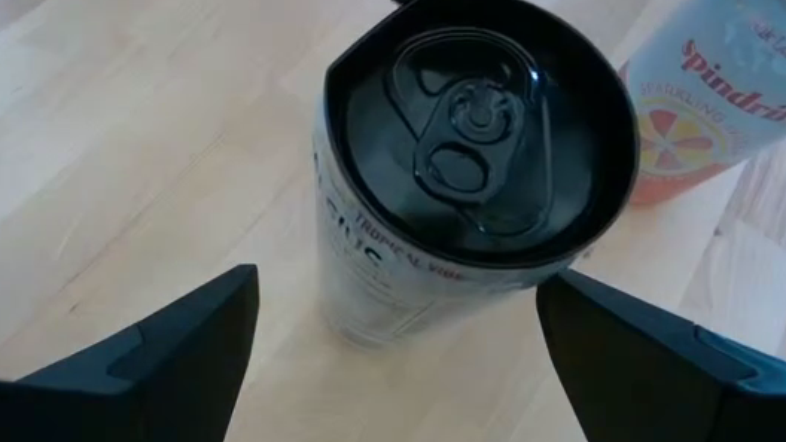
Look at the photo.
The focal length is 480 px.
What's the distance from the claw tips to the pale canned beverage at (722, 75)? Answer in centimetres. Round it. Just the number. 15
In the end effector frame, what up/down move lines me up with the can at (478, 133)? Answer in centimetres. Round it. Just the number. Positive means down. -4
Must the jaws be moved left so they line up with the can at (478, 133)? No.
